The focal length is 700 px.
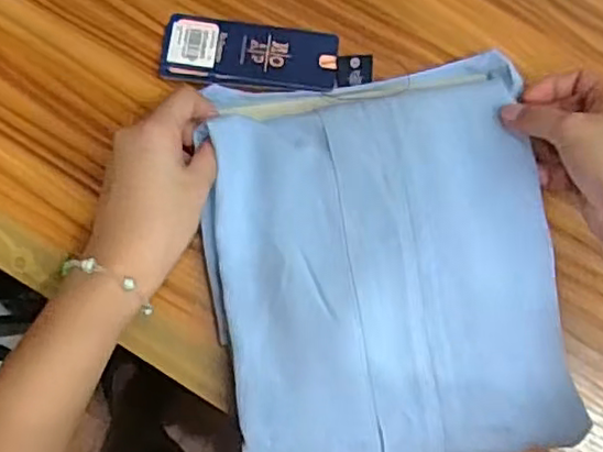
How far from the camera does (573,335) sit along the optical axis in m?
0.501

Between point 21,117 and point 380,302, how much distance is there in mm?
271

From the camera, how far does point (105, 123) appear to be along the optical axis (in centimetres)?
47.0

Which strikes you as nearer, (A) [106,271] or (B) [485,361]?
(A) [106,271]

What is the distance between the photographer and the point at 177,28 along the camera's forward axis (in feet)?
1.583

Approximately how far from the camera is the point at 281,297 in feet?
1.402

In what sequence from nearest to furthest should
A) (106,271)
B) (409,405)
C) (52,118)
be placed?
(106,271) < (409,405) < (52,118)

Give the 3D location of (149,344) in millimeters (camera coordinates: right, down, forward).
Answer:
(-100, 78, 453)

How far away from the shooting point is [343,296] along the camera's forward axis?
42.8 cm

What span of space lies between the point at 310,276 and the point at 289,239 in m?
0.026

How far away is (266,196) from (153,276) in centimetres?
9.5

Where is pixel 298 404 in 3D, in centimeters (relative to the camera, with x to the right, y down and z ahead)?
(-0.2, 10.7, 42.4)

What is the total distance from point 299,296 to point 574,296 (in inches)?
7.98

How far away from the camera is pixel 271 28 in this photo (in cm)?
49.0

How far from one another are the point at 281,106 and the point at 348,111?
0.150 feet

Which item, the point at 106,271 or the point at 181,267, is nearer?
the point at 106,271

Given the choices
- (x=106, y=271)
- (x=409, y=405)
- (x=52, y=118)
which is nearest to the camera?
(x=106, y=271)

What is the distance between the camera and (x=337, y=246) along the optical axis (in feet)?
1.429

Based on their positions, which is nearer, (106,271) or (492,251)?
(106,271)

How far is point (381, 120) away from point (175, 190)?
14.6 centimetres

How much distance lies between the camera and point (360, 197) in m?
0.444

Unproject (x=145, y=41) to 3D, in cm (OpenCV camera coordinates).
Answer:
(-10.8, -12.9, 47.9)

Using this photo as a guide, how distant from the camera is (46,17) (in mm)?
478
